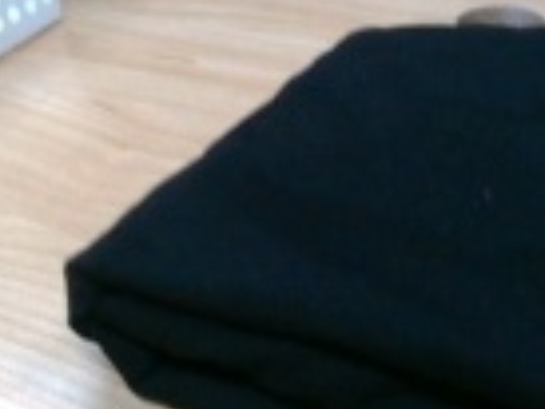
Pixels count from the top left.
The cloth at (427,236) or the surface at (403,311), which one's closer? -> the surface at (403,311)
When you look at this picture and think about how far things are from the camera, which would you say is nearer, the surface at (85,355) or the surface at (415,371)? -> the surface at (415,371)
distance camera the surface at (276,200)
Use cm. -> around 28.0 centimetres
